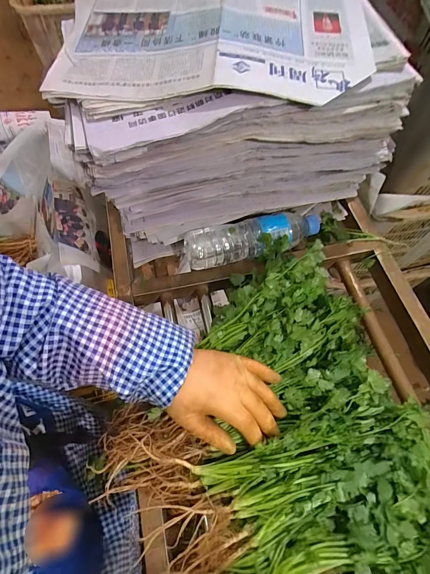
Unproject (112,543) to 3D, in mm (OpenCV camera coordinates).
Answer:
(-163, 410, 501)

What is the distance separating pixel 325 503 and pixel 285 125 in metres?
0.434

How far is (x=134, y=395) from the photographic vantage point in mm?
360

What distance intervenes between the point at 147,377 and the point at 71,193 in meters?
0.441

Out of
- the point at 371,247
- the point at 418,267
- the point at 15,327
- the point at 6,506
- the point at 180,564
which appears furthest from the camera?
the point at 418,267

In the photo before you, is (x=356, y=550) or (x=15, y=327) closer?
(x=15, y=327)

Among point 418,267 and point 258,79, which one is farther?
point 418,267

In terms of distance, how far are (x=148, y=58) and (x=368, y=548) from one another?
1.979ft

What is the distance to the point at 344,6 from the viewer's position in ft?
1.480

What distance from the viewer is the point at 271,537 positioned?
34.5 cm

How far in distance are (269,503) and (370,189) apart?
645mm

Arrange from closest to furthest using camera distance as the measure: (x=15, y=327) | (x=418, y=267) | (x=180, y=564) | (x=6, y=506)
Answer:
(x=6, y=506), (x=15, y=327), (x=180, y=564), (x=418, y=267)

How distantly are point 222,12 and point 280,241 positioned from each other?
31.2cm

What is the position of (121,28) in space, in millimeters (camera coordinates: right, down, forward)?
(-126, -344, 430)

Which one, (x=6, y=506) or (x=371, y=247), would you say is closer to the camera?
(x=6, y=506)

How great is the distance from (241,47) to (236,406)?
1.376ft

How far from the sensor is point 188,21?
41.4cm

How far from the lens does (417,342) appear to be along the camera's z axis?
49.7cm

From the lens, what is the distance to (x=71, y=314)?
0.317 metres

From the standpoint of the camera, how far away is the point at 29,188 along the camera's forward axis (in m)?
0.740

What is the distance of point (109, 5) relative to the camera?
473 mm

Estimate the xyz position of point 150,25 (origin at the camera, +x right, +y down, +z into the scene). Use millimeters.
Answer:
(-87, -350, 433)

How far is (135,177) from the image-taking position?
0.400m
